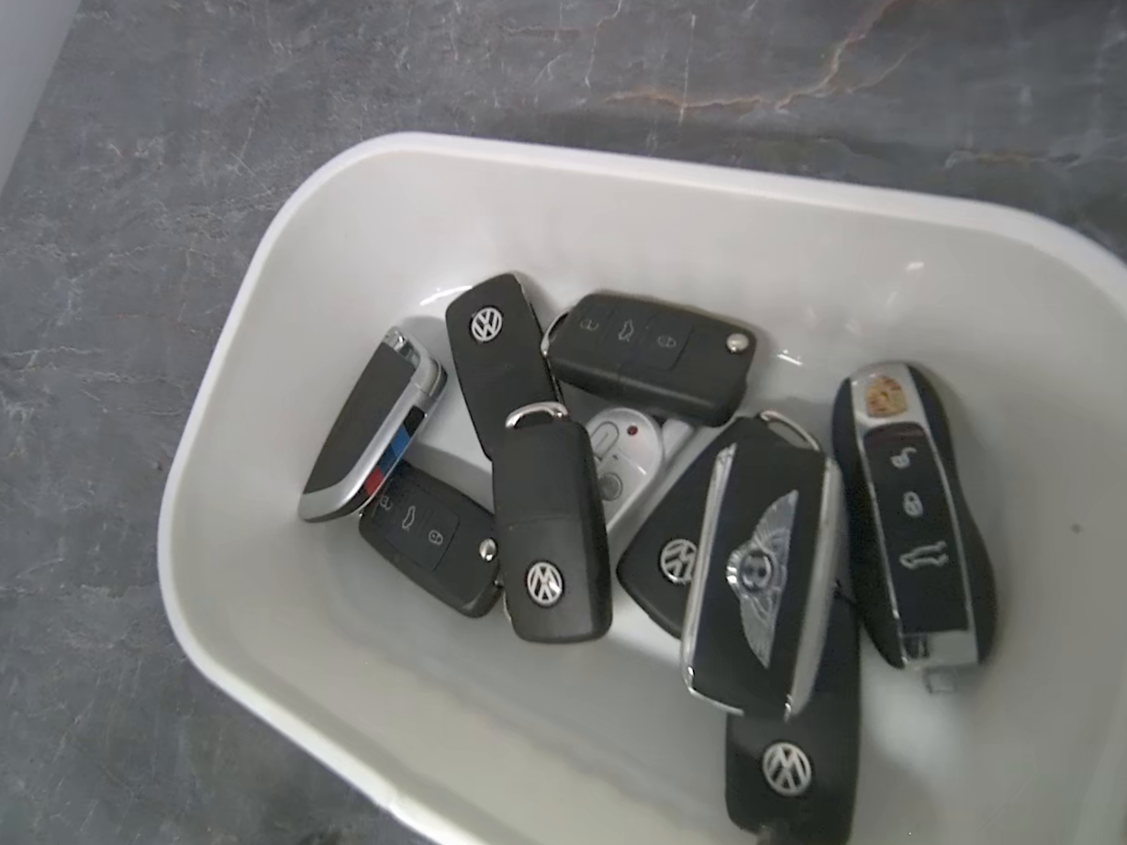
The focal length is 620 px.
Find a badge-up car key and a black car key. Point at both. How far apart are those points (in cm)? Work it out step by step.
Badge-up car key: pixel (401, 381), depth ≈ 22.6 cm
Black car key: pixel (664, 358), depth ≈ 19.4 cm
Gap across the image ≈ 9.0 cm
Depth gap = 22.6 − 19.4 = 3.2 cm
Total distance = √(gap across the image² + depth gap²) = √(9.0² + 3.2²) = 9.6 cm
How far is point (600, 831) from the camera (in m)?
0.16
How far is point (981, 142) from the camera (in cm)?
19.3
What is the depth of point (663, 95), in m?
0.24
